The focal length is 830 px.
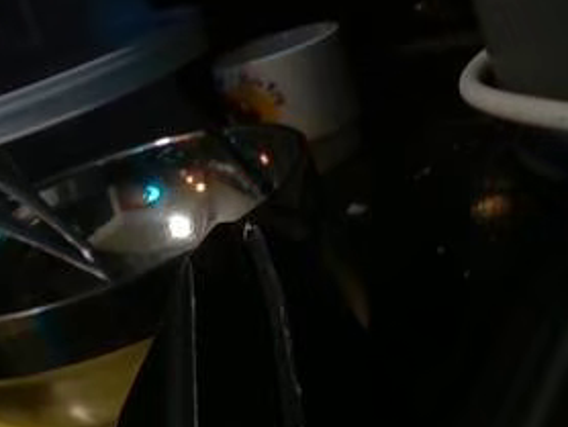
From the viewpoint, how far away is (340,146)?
51.8cm

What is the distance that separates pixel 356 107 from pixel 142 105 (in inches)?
5.50

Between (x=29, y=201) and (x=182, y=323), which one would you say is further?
(x=29, y=201)

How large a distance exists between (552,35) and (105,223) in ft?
0.699

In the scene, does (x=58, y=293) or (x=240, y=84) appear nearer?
(x=58, y=293)

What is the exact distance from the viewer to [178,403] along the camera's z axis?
74 millimetres

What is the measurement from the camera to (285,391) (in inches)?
2.94

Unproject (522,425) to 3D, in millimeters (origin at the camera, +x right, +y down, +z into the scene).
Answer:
(83, 73, 304)

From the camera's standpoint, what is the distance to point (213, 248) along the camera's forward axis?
94mm

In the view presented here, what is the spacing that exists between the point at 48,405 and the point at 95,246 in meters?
0.100

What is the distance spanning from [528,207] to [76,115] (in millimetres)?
241

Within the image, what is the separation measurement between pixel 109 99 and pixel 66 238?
132mm

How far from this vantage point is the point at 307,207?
0.250m

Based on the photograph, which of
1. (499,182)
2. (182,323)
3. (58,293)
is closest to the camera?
(182,323)

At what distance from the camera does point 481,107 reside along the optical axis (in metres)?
0.372

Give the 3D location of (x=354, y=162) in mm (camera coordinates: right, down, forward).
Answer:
(44, -34, 514)

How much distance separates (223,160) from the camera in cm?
33.9

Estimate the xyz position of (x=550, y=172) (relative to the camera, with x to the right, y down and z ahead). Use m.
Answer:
(0.127, -0.021, 0.404)

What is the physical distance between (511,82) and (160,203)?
17.8 cm

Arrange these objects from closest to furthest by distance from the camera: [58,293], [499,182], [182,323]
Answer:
[182,323] < [58,293] < [499,182]

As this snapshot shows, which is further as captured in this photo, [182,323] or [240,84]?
[240,84]

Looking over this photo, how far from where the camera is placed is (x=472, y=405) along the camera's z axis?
0.955 feet

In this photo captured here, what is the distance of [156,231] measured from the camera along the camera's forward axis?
348mm
